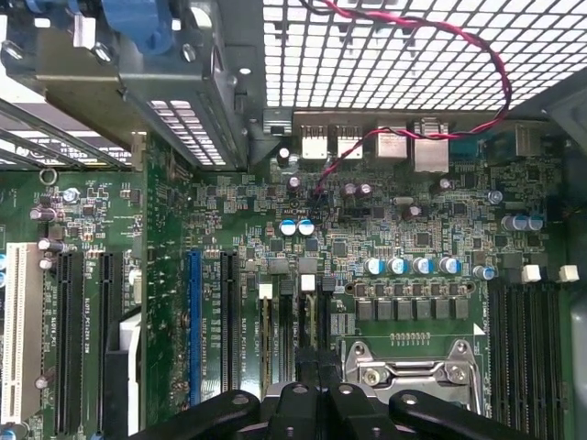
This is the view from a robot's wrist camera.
Q: Which has the larger depth value, point (109, 39) or point (109, 261)?
A: point (109, 261)
Q: Going by depth from the camera, is point (192, 109) the nearer one relative to point (68, 295)?
A: yep
Q: What's the straight distance from point (109, 261) over to point (192, 109)?
A: 110 mm
Q: Is point (136, 214) nearer to the point the photo was taken from than point (329, 97)?
A: nope
Q: please estimate depth for point (332, 285)
A: 175 mm
Q: Based on this photo, what's the distance between point (109, 39) and point (68, 295)?
A: 140 mm
Q: Please determine how far apart point (136, 214) and point (329, 97) are.
A: 116 mm
